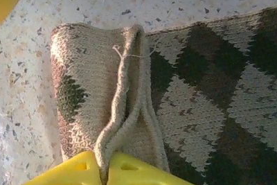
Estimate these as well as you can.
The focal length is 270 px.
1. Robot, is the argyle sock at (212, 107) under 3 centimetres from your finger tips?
no
